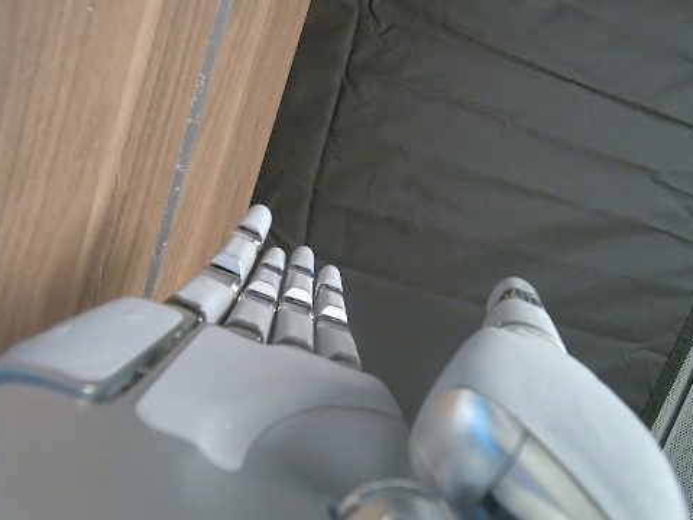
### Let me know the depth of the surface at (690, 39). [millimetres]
approximately 570 millimetres

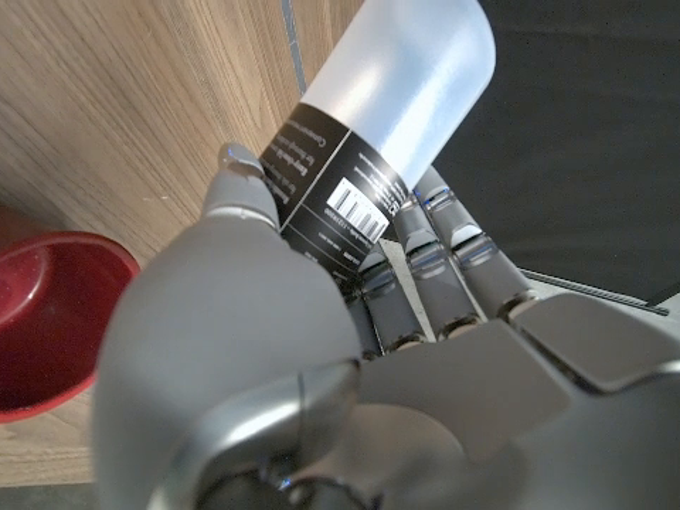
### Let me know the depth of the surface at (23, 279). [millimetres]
approximately 224 millimetres

